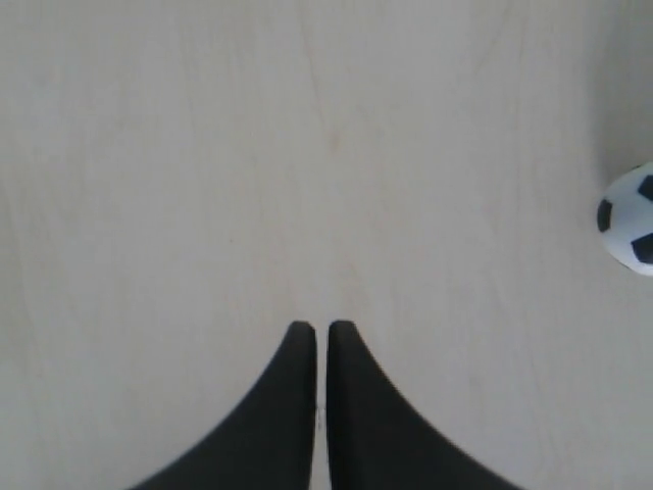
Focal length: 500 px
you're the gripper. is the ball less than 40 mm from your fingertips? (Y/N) N
